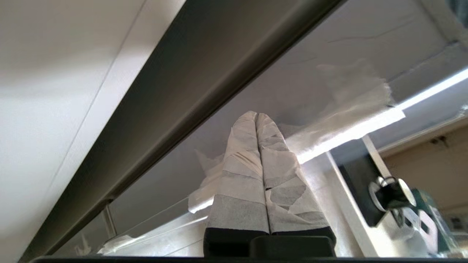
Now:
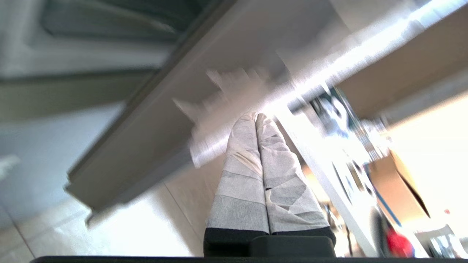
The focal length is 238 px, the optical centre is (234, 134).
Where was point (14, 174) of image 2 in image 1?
[101, 247]
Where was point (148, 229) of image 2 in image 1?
out of view
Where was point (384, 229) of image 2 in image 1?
out of view
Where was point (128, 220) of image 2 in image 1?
out of view
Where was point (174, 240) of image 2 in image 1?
out of view
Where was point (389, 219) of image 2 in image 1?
out of view
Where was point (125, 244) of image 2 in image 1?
out of view
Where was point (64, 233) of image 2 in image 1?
out of view
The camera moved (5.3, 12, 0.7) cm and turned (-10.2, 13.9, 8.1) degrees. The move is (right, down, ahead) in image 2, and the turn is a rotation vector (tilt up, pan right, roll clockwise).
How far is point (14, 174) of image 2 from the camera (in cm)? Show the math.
Match in image 1: (101, 247)
Lens distortion: small
With the camera's turn undone = (101, 247) rotated by (10.2, -13.9, -8.1) degrees = (45, 236)
Disparity in y = 236 − 174 = 62 px
Pixels from centre = 236 − 134 = 102 px
Depth = (focal length × move down − pixels from centre × move ahead) ÷ disparity = (238 × 12 − 102 × 0.7) ÷ 62 = (2856 − 71.4) ÷ 62 = 2784.6 ÷ 62 = 44.9 cm
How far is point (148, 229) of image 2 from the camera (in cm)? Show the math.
Match in image 1: out of view, so can't triangulate
Depth ≈ 110.4 cm
